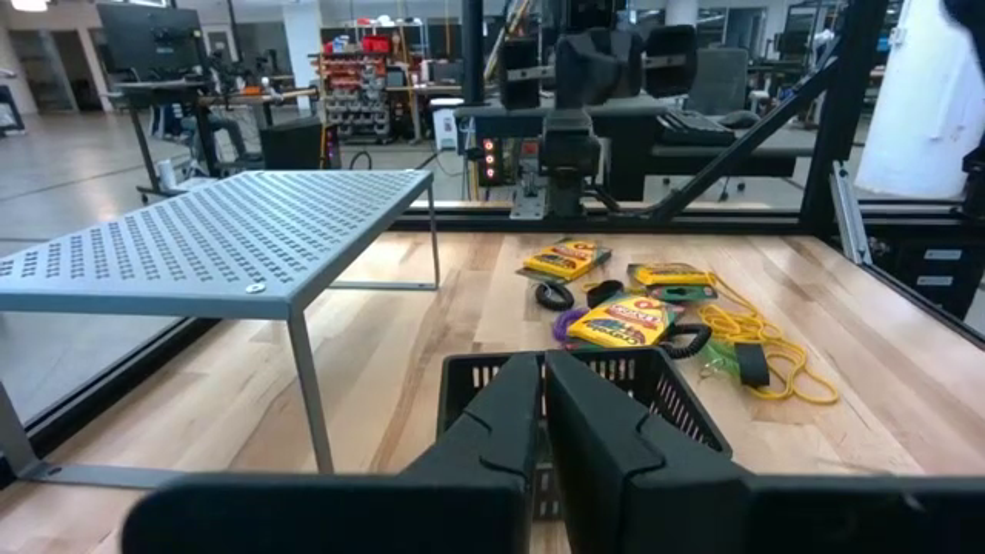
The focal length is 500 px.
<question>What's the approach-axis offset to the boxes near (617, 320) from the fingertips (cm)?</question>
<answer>31.8</answer>
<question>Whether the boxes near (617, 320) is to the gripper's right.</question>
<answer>yes</answer>
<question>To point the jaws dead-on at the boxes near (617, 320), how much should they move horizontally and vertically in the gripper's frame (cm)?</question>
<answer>9.9 right, 13.2 down</answer>
